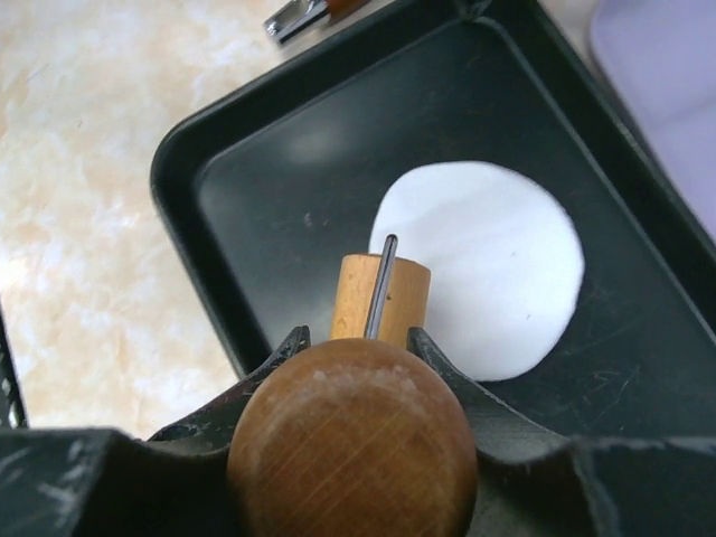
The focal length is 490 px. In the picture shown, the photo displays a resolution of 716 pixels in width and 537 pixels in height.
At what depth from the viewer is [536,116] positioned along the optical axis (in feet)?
0.907

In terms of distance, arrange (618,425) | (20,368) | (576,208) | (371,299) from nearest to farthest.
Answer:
(371,299)
(618,425)
(576,208)
(20,368)

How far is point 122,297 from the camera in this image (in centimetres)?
28.9

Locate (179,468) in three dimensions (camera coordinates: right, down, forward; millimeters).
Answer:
(-16, 17, 42)

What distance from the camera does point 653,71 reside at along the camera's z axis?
0.895 ft

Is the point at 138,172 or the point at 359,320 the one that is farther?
the point at 138,172

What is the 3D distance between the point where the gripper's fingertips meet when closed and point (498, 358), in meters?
0.124

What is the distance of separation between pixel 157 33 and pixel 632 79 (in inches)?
11.63

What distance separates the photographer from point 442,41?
0.291 meters

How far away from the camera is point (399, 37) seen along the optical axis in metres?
0.289

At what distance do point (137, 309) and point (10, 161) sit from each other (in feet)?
0.436

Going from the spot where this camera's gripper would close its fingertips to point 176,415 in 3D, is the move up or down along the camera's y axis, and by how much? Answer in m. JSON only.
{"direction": "down", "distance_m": 0.061}

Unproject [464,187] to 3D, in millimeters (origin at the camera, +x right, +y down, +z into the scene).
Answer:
(60, -45, 269)

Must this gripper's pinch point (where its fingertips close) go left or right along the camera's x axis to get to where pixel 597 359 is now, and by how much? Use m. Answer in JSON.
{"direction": "right", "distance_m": 0.126}

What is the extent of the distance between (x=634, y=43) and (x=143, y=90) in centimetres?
30.1

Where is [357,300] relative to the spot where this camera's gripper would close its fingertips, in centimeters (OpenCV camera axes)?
(-0.2, -0.9, 3.6)

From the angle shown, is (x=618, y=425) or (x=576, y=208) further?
(x=576, y=208)

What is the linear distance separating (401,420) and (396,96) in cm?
25.4

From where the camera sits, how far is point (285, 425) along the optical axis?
0.225ft

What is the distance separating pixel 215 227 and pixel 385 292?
0.488ft

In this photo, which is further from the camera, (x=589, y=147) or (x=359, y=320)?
(x=589, y=147)

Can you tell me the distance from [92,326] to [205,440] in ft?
0.841

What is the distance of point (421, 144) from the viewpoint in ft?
0.925

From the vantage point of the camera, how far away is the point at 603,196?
264mm

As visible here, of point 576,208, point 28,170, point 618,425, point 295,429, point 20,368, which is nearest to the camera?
point 295,429

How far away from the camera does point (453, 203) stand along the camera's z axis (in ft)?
0.879

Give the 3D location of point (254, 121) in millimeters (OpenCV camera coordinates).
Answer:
(-61, -88, 291)
